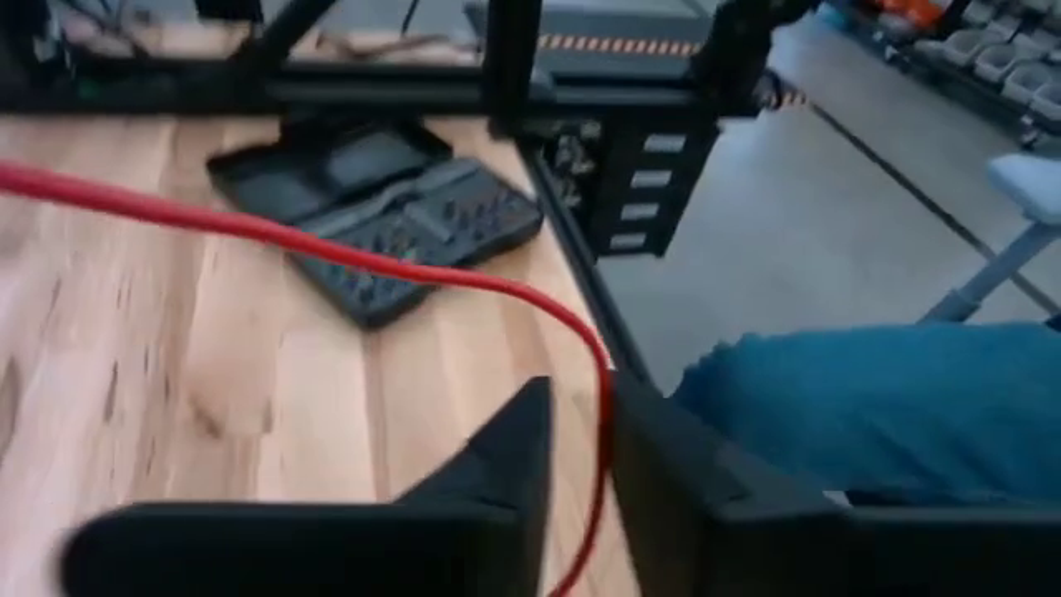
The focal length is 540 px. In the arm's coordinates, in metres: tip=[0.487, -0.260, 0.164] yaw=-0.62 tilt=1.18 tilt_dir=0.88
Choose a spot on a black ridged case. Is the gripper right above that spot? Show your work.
Black ridged case: at (383, 206)
Spot straight below the gripper: below the picture
Gap right in the picture ≈ -0.092 m
Gap up in the picture ≈ 0.237 m
Picture right, in the arm's axes = (cos(yaw), sin(yaw)) = (cos(-0.62), sin(-0.62)) = (0.814, -0.581)
Picture up, in the arm's axes = (-sin(yaw), cos(yaw)) = (0.581, 0.814)
Move = gap right * picture right + gap up * picture up = -0.092 * (0.814, -0.581) + 0.237 * (0.581, 0.814) = (0.063, 0.246) m
Target = tip + move = (0.487, -0.260) + (0.063, 0.246) = (0.550, -0.014) m
Length of the move = sqrt(0.063^2 + 0.246^2) = 0.254 m
Lined up (within 0.02 m)? 0.254 >= 0.02, so no
